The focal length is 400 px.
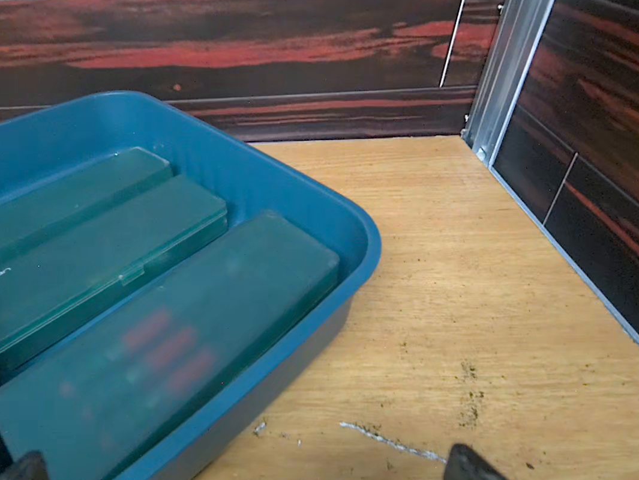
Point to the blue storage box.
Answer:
(358, 249)

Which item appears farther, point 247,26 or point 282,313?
point 247,26

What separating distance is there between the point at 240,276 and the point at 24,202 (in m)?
0.23

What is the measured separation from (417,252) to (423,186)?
94mm

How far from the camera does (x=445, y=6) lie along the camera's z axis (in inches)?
18.23

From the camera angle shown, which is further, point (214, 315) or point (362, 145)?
point (362, 145)

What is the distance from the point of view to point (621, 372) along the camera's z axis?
290 millimetres

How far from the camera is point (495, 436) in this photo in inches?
9.69

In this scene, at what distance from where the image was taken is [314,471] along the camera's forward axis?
0.22 metres

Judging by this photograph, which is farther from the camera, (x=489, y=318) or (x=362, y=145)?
(x=362, y=145)

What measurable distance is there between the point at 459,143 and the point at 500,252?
17.5 centimetres

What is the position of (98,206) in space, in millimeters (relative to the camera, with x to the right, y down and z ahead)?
(-190, -27, 316)

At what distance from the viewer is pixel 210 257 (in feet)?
0.81

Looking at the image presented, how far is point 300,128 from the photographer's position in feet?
1.68

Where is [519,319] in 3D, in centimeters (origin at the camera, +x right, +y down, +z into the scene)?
(13.2, 5.1, 31.3)

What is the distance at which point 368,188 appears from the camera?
0.42 metres

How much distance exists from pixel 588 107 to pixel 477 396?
0.29 m

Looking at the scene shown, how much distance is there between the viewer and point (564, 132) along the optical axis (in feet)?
1.45
